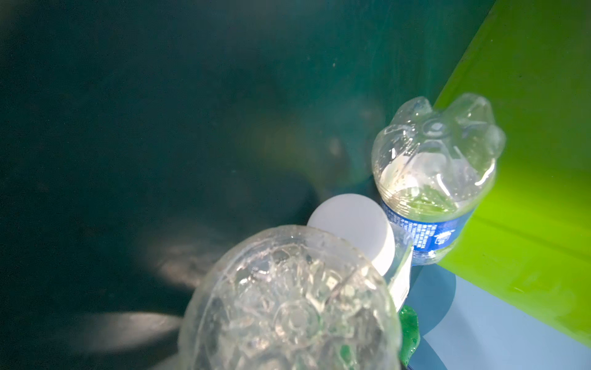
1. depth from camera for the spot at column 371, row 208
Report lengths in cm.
9.6
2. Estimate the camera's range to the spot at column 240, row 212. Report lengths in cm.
7.8
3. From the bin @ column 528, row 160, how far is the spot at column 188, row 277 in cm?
20.5
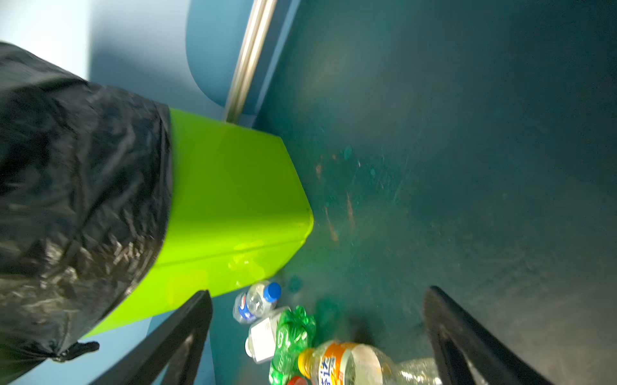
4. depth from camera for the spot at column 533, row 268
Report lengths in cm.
16.6
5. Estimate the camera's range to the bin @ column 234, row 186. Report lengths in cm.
31.5
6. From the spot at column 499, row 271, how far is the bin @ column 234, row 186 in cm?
30.5
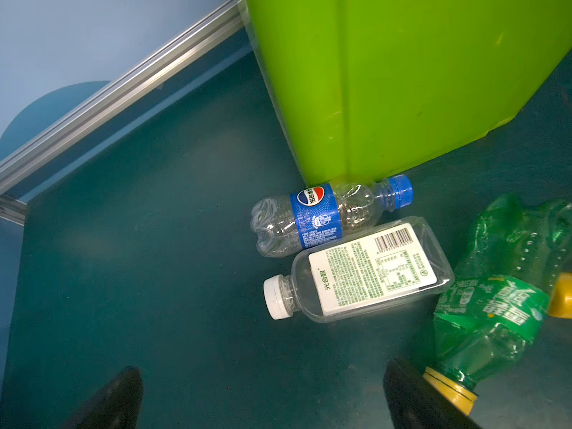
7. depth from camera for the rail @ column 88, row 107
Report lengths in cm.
35.8
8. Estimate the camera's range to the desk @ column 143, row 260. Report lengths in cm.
32.1
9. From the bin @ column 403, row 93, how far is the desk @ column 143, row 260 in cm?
34.7
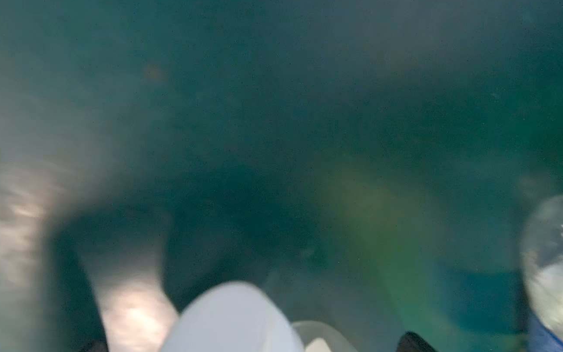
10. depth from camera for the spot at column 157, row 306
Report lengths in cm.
9.1
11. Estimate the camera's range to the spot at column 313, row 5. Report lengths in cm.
8.3
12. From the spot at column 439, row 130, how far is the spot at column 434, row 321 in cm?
8.1
